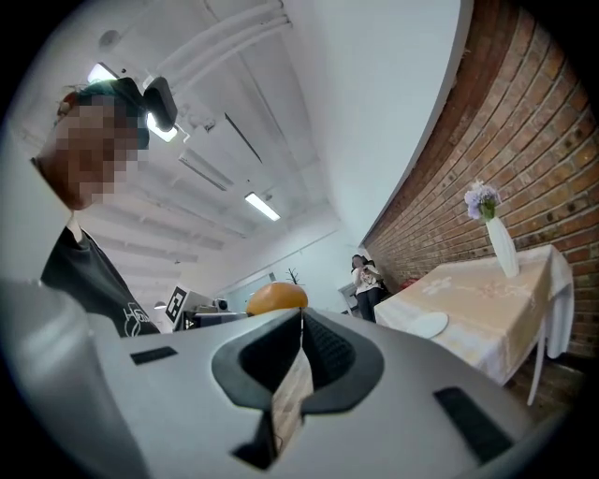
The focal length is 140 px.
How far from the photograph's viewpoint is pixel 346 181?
195.6 cm

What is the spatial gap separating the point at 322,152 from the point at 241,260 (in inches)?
157.93

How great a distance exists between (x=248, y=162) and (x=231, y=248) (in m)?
3.792

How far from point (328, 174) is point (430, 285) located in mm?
2508

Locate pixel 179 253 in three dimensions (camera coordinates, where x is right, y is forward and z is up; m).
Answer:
(-4.216, 3.995, -0.498)

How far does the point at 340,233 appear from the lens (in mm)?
3923

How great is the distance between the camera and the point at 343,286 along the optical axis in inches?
131.92

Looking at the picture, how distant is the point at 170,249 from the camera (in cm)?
364.8

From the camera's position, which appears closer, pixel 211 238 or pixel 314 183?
pixel 314 183

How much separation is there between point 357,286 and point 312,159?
2.651m

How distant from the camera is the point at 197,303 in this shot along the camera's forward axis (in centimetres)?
18.7

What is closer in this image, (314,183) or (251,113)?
(251,113)

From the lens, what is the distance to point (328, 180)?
283.0 cm

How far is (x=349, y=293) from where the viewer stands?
3265 millimetres

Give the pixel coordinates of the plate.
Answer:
[430,325]

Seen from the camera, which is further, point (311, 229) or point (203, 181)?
point (311, 229)

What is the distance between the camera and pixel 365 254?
11.695 feet

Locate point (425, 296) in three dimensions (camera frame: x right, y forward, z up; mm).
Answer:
(646, 567, -299)
